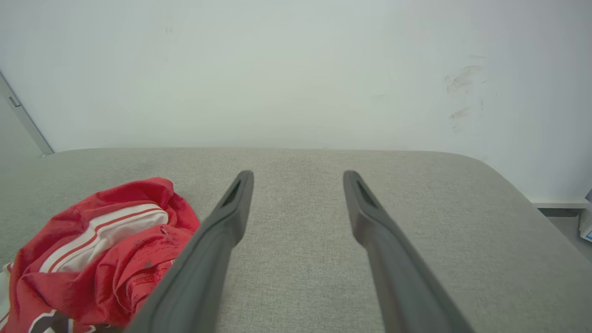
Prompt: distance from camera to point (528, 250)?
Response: 26.8 cm

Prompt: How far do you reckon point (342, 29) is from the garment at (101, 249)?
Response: 59.2 cm

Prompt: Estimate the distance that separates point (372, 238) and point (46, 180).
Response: 65.4 cm

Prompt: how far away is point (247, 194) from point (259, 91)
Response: 57.6 cm

